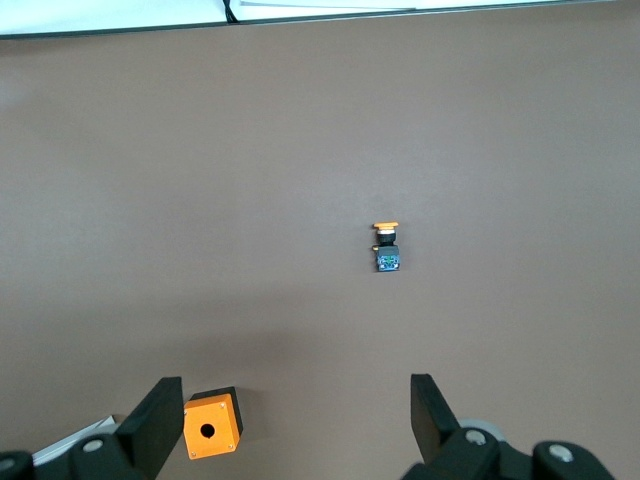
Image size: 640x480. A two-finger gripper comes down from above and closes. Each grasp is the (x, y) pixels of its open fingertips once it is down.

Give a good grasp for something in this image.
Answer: [[187, 425], [243, 415]]

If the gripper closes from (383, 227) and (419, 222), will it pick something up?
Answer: No

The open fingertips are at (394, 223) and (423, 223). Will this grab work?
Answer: No

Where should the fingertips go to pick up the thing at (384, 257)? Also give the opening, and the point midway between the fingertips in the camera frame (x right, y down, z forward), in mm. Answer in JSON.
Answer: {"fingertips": [[368, 247], [402, 246]], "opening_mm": 54, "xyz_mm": [102, 9, 628]}

